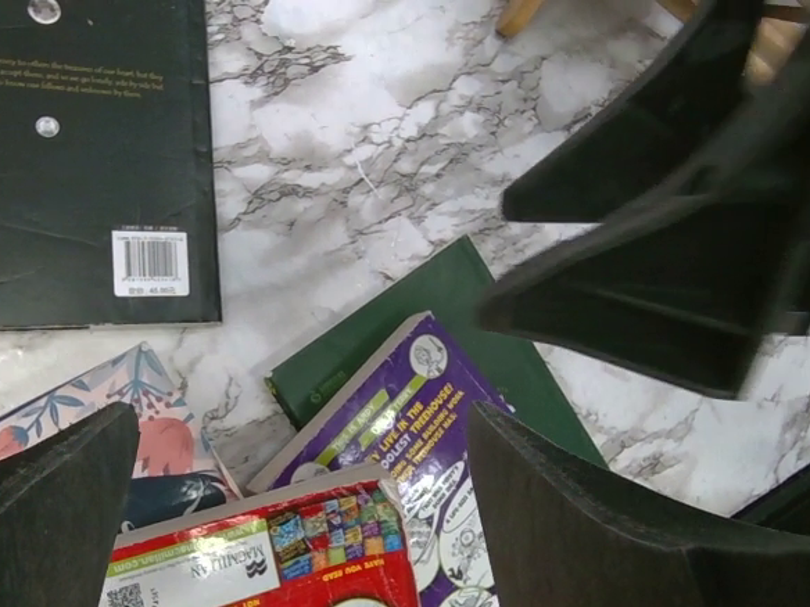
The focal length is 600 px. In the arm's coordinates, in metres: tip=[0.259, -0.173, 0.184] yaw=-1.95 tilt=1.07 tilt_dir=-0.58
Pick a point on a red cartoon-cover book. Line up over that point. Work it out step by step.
Red cartoon-cover book: pixel (268, 581)
Where the gripper would land: (199, 426)
Offset right in the image: about 0.018 m
Offset up in the image: about -0.062 m
Image right, in the arm's axes = (cos(yaw), sin(yaw)) = (cos(-1.95), sin(-1.95)) = (-0.370, -0.929)
Image up, in the arm's axes = (-sin(yaw), cos(yaw)) = (0.929, -0.370)
Move = offset right * image right + offset up * image up = 0.018 * (-0.370, -0.929) + (-0.062) * (0.929, -0.370) = (-0.064, 0.006) m
New position = tip + move = (0.259, -0.173) + (-0.064, 0.006) = (0.195, -0.167) m
Distance to move = sqrt((-0.064)^2 + 0.006^2) = 0.064 m
Already lined up (within 0.02 m)? 0.064 >= 0.02, so no
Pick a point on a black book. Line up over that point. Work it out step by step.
Black book: pixel (39, 218)
Where the gripper would land: (199, 426)
Offset right in the image: about -0.079 m
Offset up in the image: about 0.093 m
Image right, in the arm's axes = (cos(yaw), sin(yaw)) = (cos(-1.95), sin(-1.95)) = (-0.370, -0.929)
Image up, in the arm's axes = (-sin(yaw), cos(yaw)) = (0.929, -0.370)
Move = offset right * image right + offset up * image up = -0.079 * (-0.370, -0.929) + 0.093 * (0.929, -0.370) = (0.116, 0.039) m
New position = tip + move = (0.259, -0.173) + (0.116, 0.039) = (0.375, -0.134) m
Distance to move = sqrt(0.116^2 + 0.039^2) = 0.122 m
Already lined up (within 0.02 m)? 0.122 >= 0.02, so no
